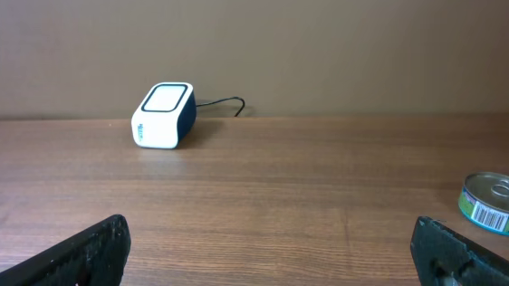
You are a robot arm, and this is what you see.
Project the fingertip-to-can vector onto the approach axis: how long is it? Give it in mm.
190 mm
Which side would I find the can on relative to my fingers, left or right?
right
